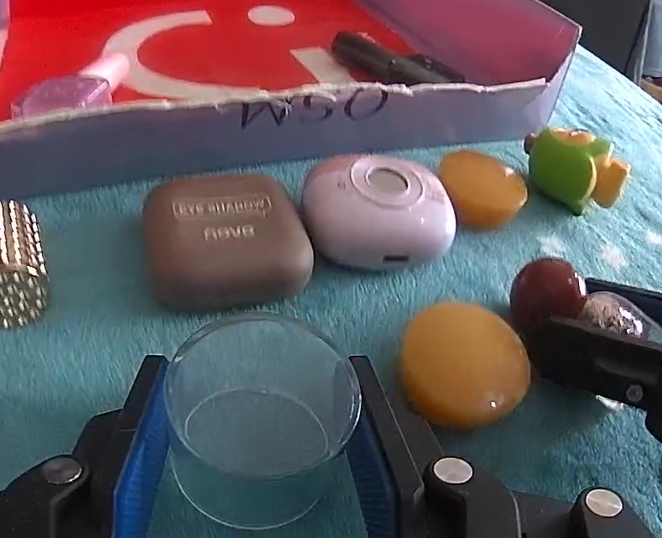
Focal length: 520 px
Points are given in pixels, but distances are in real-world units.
Straight-line distance, the spot at pixel (634, 49) to the spot at pixel (315, 443): 126 cm.
The spot at pixel (69, 237) sits 15 cm from the camera.
In camera coordinates, the spot at pixel (315, 443) has a depth of 9 cm.
Of the spot at pixel (634, 49) and the spot at pixel (176, 77), the one nearer the lens is the spot at pixel (176, 77).
Seen from the camera, the spot at pixel (294, 15) lies further off than the spot at pixel (529, 180) by about 9 cm.
The distance from the camera to the spot at pixel (544, 86) comes out to 22 cm.
